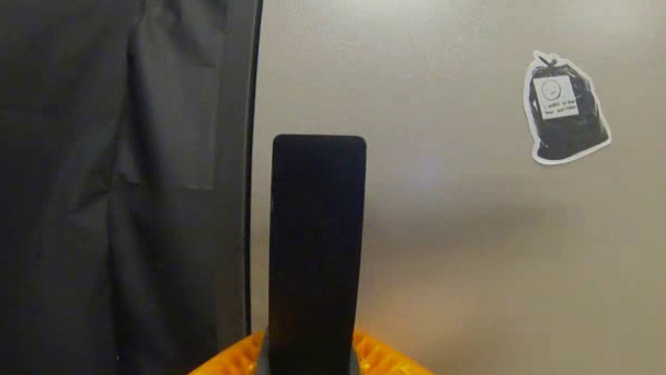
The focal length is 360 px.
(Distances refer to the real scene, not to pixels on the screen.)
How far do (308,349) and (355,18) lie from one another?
6.05 inches

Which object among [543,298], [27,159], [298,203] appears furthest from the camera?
[27,159]

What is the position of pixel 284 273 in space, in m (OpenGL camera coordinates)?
(-0.014, -0.030, -0.103)

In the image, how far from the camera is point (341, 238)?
0.330 ft

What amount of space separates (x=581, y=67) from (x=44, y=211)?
2.449ft

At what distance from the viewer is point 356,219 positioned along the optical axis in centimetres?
10.0

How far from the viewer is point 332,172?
9.9 cm

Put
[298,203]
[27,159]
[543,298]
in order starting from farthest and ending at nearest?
[27,159] > [543,298] > [298,203]

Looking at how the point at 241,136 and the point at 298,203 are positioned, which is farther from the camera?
the point at 241,136

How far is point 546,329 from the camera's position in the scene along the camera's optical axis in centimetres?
13.5

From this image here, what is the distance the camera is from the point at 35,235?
1.499ft

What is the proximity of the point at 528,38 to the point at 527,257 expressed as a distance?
11.3 cm

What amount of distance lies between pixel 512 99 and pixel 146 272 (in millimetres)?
644

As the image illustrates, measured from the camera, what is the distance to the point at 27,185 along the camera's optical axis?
0.45 m

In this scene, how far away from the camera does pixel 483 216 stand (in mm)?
138

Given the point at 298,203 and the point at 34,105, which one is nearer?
the point at 298,203

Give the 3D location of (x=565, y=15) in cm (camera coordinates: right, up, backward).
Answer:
(12.1, 9.5, -12.9)

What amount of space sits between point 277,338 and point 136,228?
58.7 centimetres

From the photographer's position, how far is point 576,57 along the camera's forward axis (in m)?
0.13

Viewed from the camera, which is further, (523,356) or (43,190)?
(43,190)

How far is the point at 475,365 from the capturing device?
0.14m

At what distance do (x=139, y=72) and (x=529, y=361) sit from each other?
718mm

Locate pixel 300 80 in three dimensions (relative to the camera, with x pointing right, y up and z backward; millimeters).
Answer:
(-14, 53, -148)
